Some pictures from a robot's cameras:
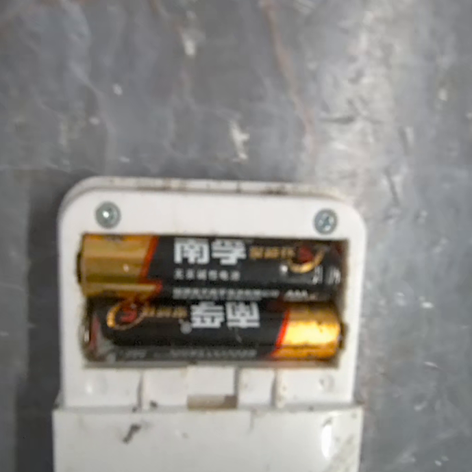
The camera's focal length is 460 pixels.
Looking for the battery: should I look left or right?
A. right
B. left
B
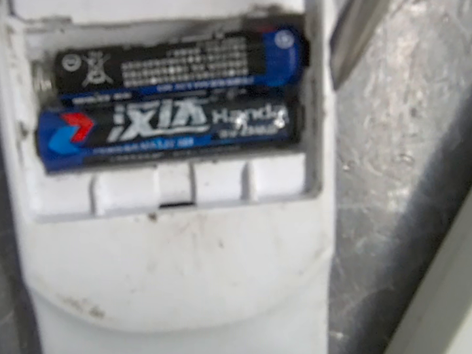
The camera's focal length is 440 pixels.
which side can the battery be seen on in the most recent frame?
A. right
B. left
B
